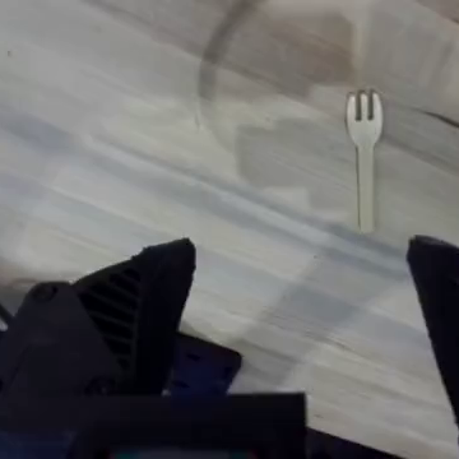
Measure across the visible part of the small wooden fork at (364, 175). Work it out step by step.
True size ≈ 11.4 cm
Opposite edges: (364, 89), (364, 232)
Apparent size = 232 - 89 = 143 px
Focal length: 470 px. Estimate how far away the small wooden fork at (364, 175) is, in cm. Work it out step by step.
Depth = focal length · true size / apparent size = 470 · 11.4 / 143 = 37.5 cm
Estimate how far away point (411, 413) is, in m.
0.492
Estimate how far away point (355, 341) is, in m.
0.443
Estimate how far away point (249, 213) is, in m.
0.378
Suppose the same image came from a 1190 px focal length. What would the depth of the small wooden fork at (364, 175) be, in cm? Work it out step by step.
Depth = focal length · true size / apparent size = 1190 · 11.4 / 143 = 94.9 cm
